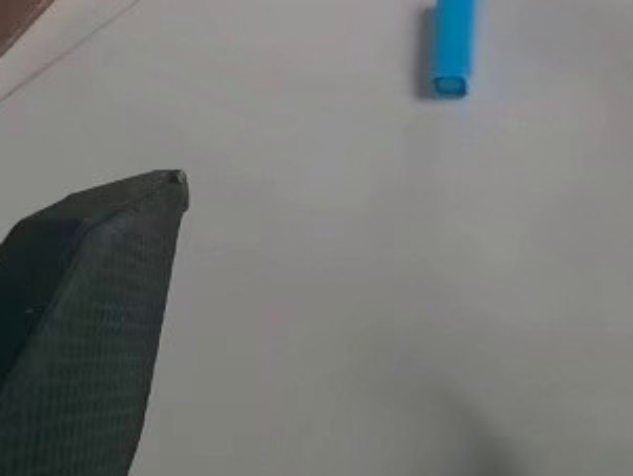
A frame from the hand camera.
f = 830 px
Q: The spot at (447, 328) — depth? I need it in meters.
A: 0.165 m
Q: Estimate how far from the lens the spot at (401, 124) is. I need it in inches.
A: 7.8 in
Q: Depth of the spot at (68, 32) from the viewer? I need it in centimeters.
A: 25.1 cm
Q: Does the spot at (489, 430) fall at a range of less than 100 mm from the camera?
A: nope
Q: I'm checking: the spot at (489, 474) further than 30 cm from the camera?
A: nope
